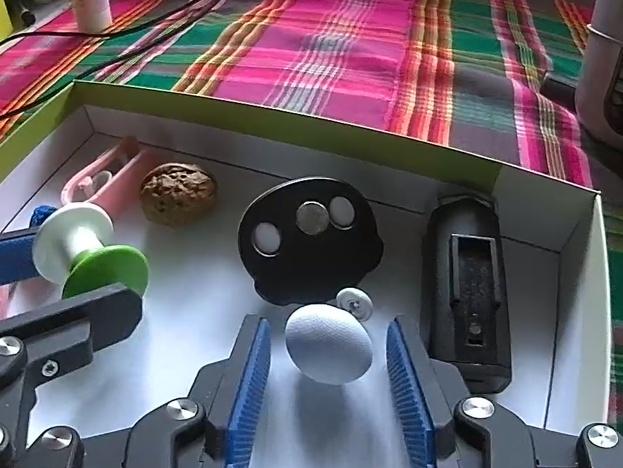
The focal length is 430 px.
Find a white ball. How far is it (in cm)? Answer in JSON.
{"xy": [329, 345], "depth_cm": 10.9}
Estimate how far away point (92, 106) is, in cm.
18.8
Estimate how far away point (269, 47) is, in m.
0.258
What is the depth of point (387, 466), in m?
0.104
